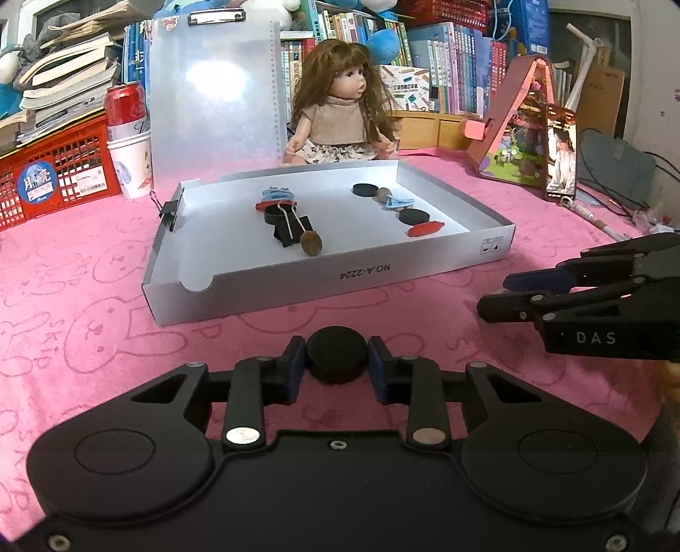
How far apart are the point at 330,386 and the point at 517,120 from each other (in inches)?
21.02

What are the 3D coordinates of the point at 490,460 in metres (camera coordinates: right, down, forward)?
(0.030, 0.038, 0.048)

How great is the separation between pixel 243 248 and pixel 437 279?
16.7cm

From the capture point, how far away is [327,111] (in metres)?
0.475

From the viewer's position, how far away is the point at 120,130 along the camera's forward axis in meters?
0.351

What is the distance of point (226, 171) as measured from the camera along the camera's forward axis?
0.457 m

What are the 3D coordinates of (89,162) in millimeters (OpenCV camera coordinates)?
(-424, -179, 397)

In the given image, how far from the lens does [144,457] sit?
0.150 feet

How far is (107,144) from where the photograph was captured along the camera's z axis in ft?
1.188

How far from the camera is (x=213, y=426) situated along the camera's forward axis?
13.2 cm

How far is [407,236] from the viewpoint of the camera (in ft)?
0.984

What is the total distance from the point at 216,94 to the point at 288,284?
39.6 centimetres

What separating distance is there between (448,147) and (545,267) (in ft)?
1.507

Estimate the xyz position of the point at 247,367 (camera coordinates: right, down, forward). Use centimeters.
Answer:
(-2.8, 3.1, 9.1)

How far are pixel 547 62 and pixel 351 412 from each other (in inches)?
22.93

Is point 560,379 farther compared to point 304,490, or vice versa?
point 560,379

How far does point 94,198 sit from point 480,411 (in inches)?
23.89

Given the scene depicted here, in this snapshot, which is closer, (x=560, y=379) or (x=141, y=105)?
(x=560, y=379)

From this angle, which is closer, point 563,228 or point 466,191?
point 563,228

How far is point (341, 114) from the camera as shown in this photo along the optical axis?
1.564 feet

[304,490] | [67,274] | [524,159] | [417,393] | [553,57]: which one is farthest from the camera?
[553,57]

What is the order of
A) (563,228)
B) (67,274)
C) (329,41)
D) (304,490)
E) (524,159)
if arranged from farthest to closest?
(524,159) > (329,41) > (563,228) > (67,274) > (304,490)

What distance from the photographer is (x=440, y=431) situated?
60 mm
